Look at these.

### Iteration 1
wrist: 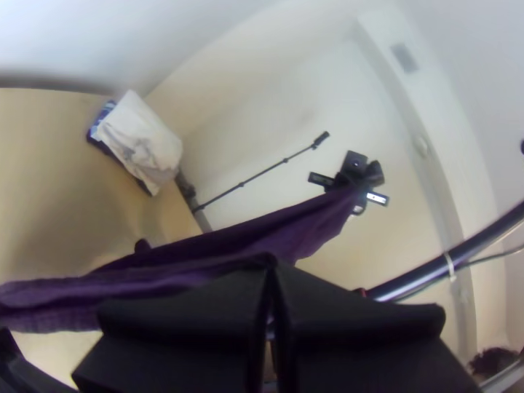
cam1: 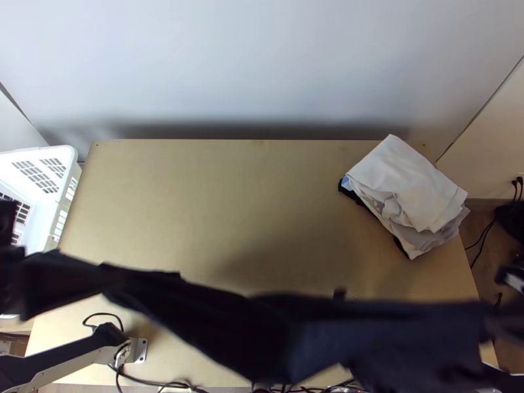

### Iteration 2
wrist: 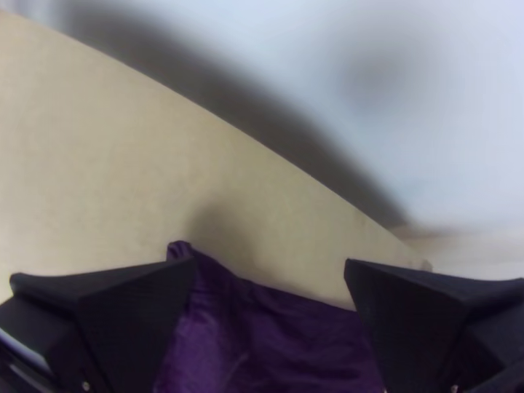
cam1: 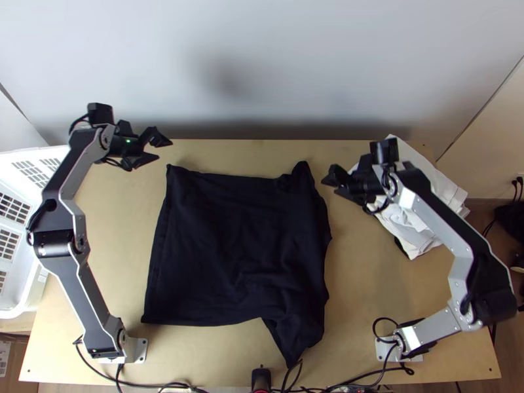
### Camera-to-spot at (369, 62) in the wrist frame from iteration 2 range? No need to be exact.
0.3 m.

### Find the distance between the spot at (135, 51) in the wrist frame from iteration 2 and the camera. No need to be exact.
0.4 m.

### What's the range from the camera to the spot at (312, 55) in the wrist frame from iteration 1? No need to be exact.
1.8 m.

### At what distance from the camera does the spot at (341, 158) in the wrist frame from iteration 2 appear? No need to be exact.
0.6 m.

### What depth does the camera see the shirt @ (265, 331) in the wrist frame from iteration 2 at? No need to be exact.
0.2 m.

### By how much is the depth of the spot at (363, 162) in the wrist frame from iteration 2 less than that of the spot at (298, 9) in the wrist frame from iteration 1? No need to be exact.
0.5 m.

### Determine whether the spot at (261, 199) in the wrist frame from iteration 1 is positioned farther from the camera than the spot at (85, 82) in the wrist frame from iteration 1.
Yes.

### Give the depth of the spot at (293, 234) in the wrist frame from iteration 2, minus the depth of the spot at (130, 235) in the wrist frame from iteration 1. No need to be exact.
-0.4 m.

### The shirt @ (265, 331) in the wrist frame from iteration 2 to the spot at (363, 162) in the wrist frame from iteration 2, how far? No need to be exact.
0.5 m.

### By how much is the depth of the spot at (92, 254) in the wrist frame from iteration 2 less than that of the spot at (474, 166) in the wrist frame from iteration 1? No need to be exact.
1.2 m.

